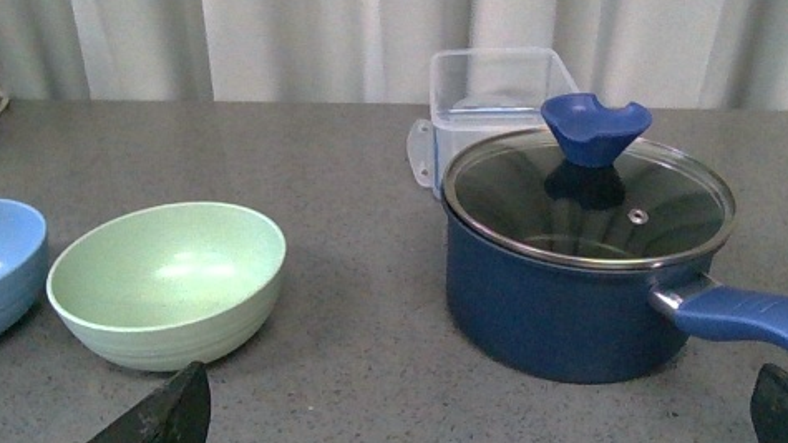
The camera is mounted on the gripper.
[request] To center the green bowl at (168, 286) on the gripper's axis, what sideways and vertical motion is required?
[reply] Move the gripper 17.1 cm to the left and 17.9 cm down.
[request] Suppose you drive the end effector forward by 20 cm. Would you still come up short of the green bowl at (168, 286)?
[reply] Yes
